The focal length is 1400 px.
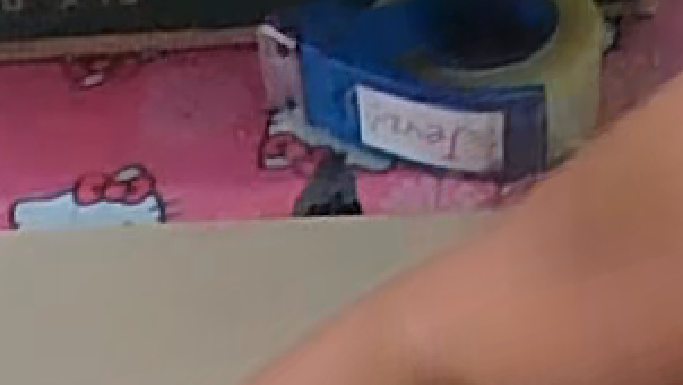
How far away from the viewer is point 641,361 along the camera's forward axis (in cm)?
43.8

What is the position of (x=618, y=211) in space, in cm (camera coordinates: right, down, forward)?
(8.4, 0.6, 42.6)

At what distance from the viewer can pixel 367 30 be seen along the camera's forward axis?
2.409 ft

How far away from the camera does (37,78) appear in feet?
2.779

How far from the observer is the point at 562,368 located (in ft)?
1.435

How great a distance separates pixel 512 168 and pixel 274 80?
14.4 cm

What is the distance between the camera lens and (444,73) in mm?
717

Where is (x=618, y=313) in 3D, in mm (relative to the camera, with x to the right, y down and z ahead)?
(86, 38, 433)

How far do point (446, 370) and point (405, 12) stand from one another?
0.345 meters

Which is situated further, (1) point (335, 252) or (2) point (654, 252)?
(1) point (335, 252)

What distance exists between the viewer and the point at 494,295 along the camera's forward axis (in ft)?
1.420

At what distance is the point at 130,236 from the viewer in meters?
0.704

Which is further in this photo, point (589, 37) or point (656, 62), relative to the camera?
point (656, 62)

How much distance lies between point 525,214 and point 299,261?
253mm

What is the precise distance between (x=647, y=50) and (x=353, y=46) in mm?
188

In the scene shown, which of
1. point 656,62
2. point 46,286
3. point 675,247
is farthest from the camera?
point 656,62

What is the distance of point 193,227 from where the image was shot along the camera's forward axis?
0.702m

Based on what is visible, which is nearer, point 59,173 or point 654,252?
point 654,252

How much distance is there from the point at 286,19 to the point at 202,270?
0.588 ft

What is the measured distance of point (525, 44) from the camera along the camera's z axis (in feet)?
2.408

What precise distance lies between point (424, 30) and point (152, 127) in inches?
6.50

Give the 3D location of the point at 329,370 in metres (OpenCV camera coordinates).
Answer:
(-0.004, 0.056, 0.439)

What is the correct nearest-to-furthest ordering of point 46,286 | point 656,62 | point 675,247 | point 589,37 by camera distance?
point 675,247, point 46,286, point 589,37, point 656,62
